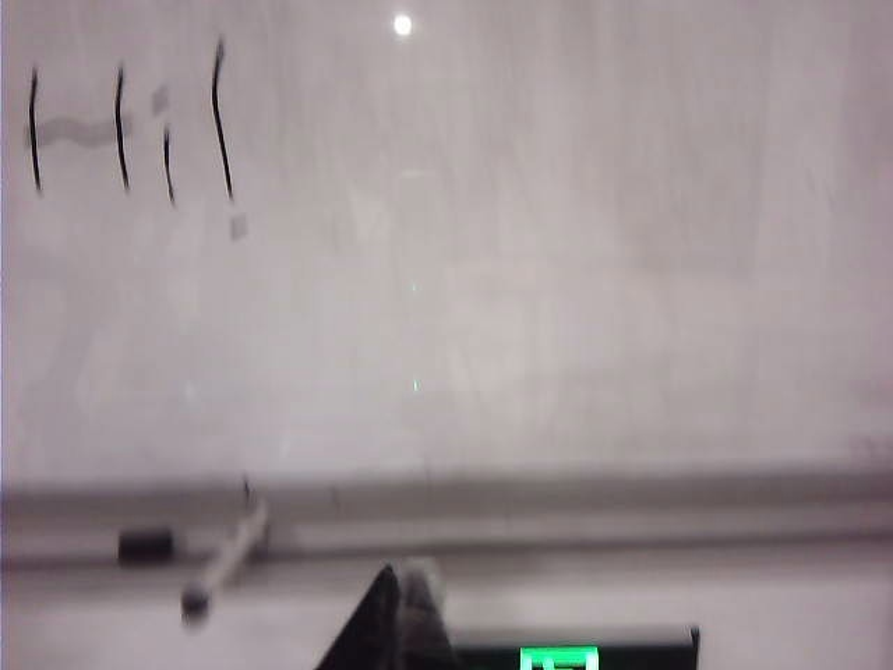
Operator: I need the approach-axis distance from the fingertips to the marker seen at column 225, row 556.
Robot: 196 millimetres.
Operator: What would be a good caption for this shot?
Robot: A short scribble in the corner of a well-used whiteboard.
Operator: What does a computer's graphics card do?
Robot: It processes and produces the images shown on the screen.
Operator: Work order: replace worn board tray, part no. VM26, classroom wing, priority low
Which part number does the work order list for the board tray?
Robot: The work order lists part number VM26.
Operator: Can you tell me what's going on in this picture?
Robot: A smudged whiteboard has dark handwritten strokes at the upper left, with a small dark block and a pale stick-like object with a dark end near its lower edge, and something dark with a glowing green shape at the bottom.
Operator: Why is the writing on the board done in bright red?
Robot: It's actually black, not red.
